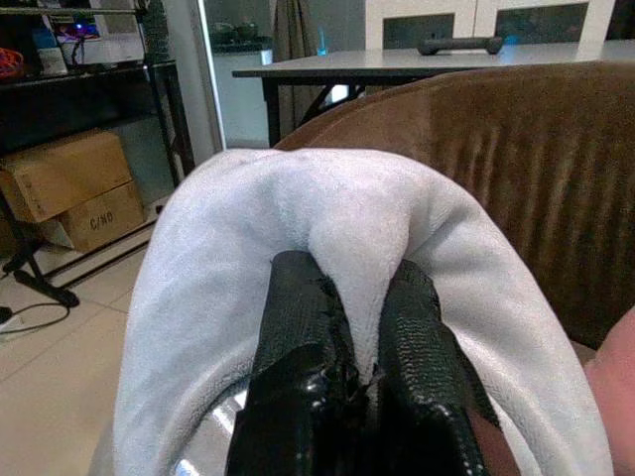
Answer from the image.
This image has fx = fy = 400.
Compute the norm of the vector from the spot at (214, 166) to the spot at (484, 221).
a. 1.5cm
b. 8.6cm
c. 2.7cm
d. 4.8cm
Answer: b.
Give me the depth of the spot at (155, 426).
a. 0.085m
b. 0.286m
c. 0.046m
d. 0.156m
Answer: a.
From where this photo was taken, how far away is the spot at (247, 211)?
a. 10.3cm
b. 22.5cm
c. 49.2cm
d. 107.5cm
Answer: a.
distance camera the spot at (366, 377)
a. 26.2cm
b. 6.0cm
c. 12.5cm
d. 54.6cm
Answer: b.
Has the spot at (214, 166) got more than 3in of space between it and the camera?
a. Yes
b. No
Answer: a.
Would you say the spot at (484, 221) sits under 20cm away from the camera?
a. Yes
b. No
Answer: a.
